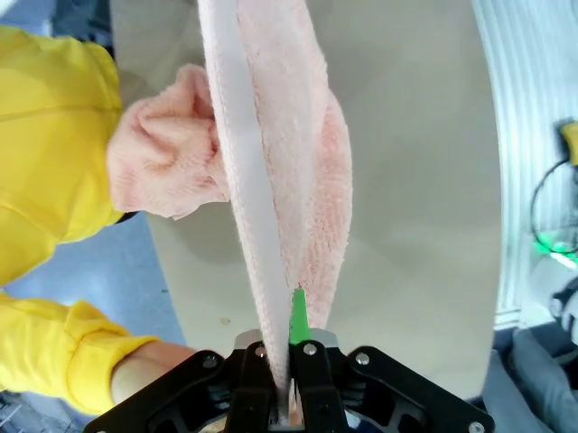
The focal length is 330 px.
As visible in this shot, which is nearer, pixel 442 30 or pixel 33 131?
pixel 33 131

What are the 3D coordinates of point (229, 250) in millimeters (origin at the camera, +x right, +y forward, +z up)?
(-97, 539, -48)

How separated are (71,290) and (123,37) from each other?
6.391 feet

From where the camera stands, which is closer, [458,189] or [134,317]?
[458,189]

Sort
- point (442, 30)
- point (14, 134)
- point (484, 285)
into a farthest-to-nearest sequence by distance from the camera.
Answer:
point (484, 285) → point (442, 30) → point (14, 134)

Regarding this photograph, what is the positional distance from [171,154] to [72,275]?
74.03 inches

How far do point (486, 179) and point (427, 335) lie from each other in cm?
28.8

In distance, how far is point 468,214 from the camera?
0.456m

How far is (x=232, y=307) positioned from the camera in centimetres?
57.2

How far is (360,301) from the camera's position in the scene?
52.8 cm

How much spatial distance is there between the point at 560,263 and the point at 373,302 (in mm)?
438

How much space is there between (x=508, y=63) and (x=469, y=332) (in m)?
0.523

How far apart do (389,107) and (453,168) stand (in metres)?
0.131

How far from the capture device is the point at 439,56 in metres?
0.397

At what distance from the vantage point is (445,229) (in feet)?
1.540

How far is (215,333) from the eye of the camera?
1.959 feet

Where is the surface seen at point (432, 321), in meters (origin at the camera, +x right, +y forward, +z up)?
(0.252, 0.518, -0.175)

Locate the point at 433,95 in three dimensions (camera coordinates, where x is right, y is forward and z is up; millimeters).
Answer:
(209, 417, 182)

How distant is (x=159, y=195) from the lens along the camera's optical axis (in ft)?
1.496

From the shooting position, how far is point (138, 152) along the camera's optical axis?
42.5 centimetres

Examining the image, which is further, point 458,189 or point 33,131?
point 458,189

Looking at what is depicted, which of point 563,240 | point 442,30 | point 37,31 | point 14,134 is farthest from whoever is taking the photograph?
point 37,31

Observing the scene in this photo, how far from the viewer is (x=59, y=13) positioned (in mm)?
929
